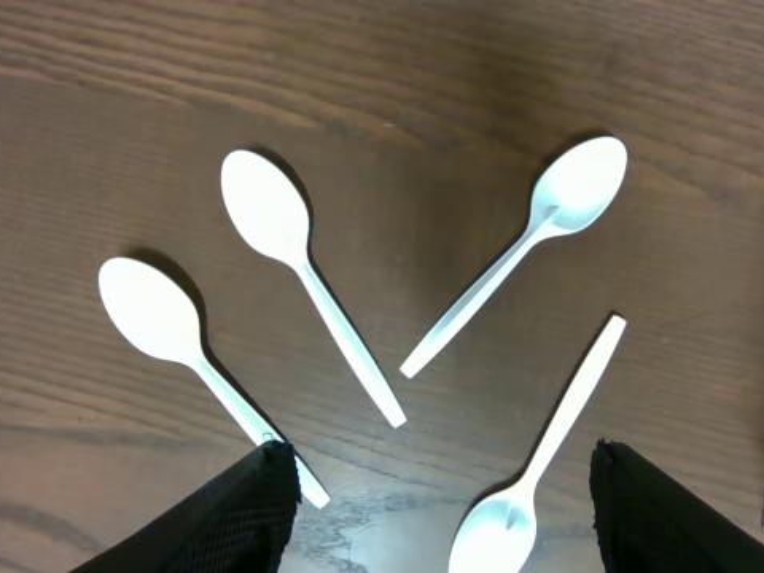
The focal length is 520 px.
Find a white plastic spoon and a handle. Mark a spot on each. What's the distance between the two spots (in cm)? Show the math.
White plastic spoon: at (581, 180), depth ≈ 27.7 cm
Handle: at (347, 339), depth ≈ 27.7 cm
Gap in the image plane ≈ 15.2 cm
Depth gap = 27.7 - 27.7 = 0.0 cm
Total distance = sqrt(gap in the image plane^2 + depth gap^2) = sqrt(15.2^2 + 0.0^2) = 15.2 cm
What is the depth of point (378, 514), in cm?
26.9
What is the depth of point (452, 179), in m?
0.29
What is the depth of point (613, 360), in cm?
27.9
